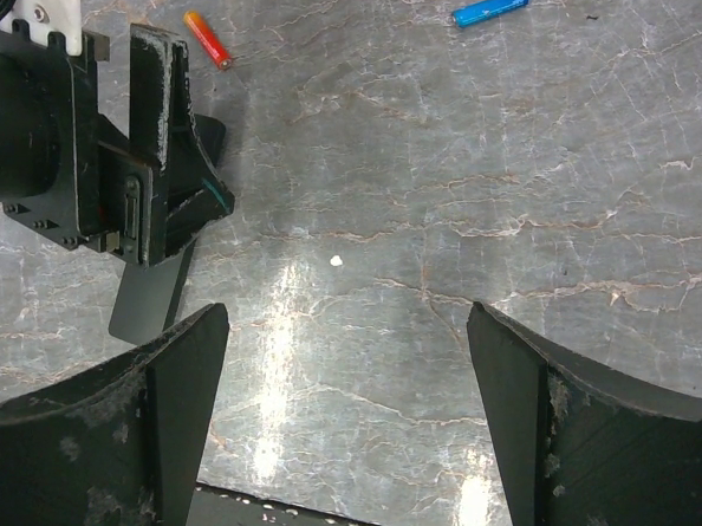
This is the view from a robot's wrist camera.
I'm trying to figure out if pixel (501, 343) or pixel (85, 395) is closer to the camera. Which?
pixel (85, 395)
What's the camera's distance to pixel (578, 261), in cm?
25.5cm
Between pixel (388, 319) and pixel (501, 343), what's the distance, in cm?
15.6cm
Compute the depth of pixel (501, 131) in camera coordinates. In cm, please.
26.6cm
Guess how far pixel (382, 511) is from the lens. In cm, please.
26.9cm
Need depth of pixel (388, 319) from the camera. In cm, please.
27.3cm
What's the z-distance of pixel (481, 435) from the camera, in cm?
26.1cm
